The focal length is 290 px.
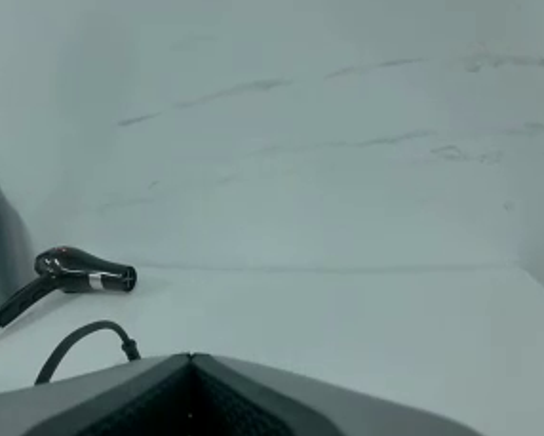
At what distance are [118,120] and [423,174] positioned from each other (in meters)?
0.535

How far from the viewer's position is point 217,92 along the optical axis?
1.451 feet

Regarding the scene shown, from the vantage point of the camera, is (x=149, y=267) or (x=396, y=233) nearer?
(x=396, y=233)

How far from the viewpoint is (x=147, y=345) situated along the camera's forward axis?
310 millimetres

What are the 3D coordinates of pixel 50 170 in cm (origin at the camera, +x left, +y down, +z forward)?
(53.2, -12.0, 56.1)

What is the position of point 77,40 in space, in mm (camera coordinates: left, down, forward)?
(393, -386, 459)

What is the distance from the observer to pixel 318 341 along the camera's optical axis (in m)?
0.314

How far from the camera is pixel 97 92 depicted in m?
0.482

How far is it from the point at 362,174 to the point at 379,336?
9.01 inches

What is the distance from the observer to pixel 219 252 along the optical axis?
51.8cm

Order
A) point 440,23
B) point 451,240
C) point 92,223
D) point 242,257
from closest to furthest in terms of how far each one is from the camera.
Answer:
point 440,23 → point 451,240 → point 242,257 → point 92,223

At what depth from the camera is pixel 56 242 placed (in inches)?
24.44

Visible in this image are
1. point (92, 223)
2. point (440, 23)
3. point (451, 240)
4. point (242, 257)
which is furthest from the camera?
point (92, 223)

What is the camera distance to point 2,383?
0.700 ft

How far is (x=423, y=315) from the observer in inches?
13.40

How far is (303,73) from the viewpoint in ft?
1.351

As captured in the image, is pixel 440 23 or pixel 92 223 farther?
pixel 92 223

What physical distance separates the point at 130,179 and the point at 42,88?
345mm

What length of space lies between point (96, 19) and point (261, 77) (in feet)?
1.239

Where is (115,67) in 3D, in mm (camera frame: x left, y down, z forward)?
(290, -297, 462)

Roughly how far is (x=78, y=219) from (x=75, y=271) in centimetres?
20.9

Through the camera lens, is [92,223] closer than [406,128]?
No

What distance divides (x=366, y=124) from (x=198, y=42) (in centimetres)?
29.6
